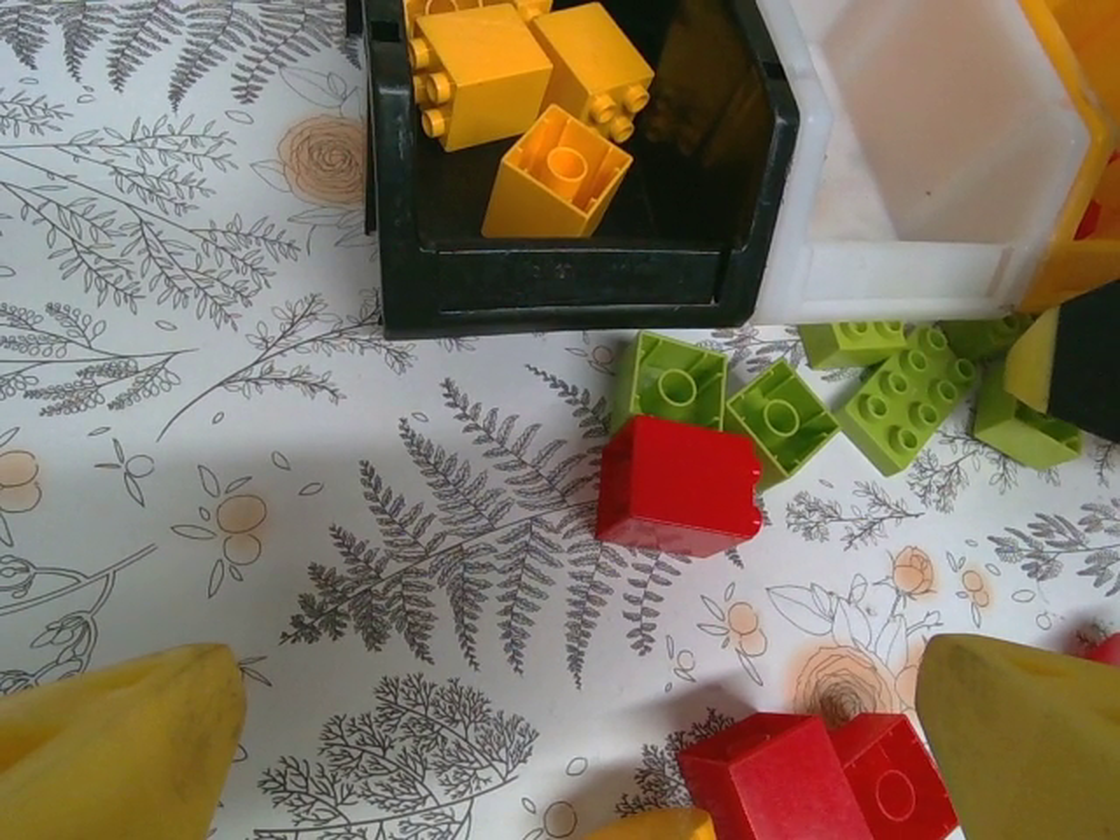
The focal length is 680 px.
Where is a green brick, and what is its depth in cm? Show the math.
Position in the image: (788, 424)
Edges: (745, 388), (803, 462)
Size in the image = √((803 − 745)² + (462 − 388)²) = 94 px
Physical size ≈ 3.2 cm
Depth = focal length × physical size / size in the image = 680 × 3.2 / 94 = 23.1 cm
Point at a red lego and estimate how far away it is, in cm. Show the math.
Position in the image: (674, 480)
Edges: (601, 475), (754, 498)
Size in the image = √((754 − 601)² + (498 − 475)²) = 155 px
Physical size ≈ 4.7 cm
Depth = focal length × physical size / size in the image = 680 × 4.7 / 155 = 20.6 cm
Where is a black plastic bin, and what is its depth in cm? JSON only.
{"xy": [674, 258], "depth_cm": 21.0}
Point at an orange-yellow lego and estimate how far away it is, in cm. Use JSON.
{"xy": [480, 69], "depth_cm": 22.8}
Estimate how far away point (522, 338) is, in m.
0.235
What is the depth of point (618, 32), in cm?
25.5
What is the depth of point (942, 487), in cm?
26.2
